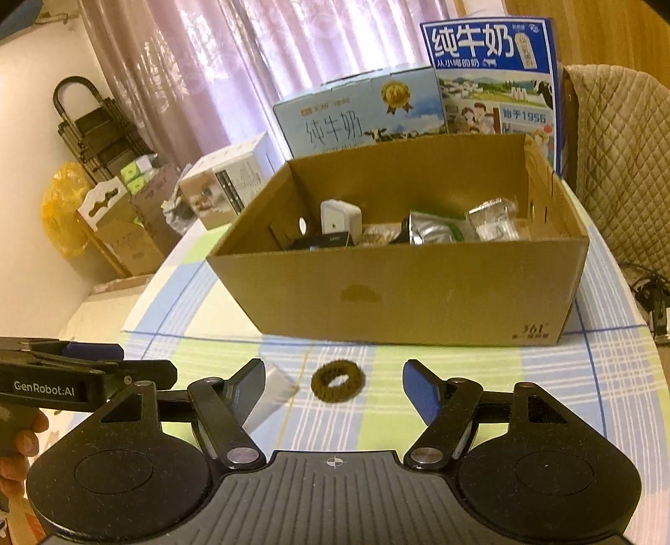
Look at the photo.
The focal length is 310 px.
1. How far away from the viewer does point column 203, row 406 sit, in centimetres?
7.5 cm, roughly.
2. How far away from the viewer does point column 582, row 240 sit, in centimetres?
15.9 cm, roughly.
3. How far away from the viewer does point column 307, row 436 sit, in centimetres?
26.6 cm, roughly.
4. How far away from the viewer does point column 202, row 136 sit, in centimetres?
148.7 cm, roughly.
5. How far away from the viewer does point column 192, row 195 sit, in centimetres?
58.1 cm, roughly.
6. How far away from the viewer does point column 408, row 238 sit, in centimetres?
38.4 cm, roughly.
